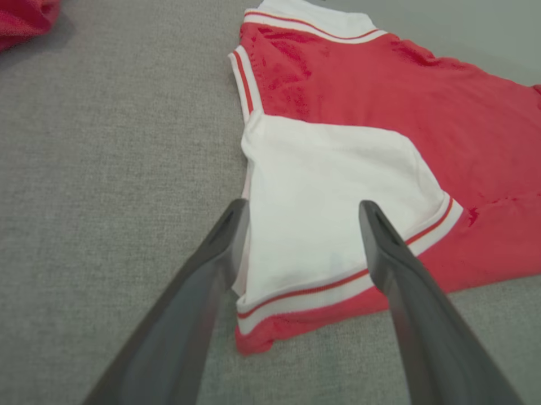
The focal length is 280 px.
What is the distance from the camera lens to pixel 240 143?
17.8 centimetres

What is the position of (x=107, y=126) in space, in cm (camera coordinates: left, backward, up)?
(9.4, -16.4, 4.4)

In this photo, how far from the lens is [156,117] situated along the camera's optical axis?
174mm

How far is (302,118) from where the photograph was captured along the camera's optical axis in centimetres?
18.9

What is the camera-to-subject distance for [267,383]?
0.13 m

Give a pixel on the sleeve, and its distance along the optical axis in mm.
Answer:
[324, 224], 151 mm

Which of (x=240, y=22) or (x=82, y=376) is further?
(x=240, y=22)

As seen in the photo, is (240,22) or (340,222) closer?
(340,222)

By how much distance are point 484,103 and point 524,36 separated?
30.61 inches

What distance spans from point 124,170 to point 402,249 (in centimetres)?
14.4

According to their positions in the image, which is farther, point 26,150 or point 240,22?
point 240,22

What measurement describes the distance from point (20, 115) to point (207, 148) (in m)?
0.10

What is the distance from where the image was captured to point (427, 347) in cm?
5.6

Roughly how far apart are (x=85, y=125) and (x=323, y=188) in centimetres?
14.2

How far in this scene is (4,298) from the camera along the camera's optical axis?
12.1cm

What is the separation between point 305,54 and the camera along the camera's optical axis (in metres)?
0.22

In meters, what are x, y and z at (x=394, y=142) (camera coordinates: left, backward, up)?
(-0.084, -0.178, 0.041)

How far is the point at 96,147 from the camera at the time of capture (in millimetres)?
157
